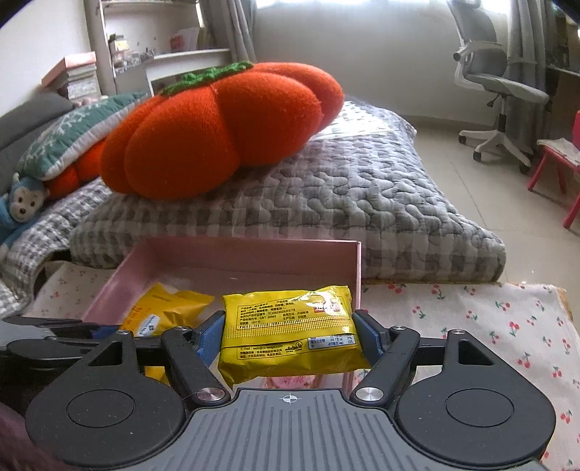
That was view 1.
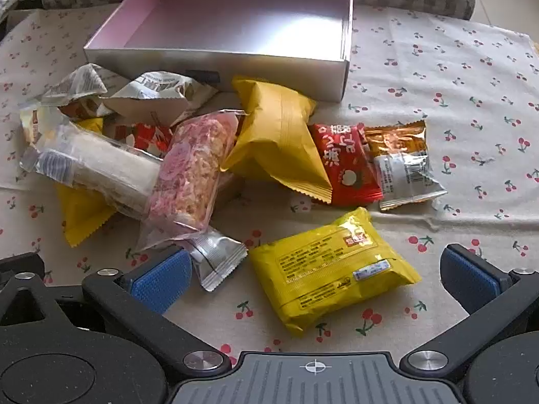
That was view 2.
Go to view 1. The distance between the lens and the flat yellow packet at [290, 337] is 115 millimeters.
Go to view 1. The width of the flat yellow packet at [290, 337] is 61 millimeters.
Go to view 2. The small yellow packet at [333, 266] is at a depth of 214 millimeters.
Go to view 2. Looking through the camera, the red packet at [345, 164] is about 263 millimeters away.
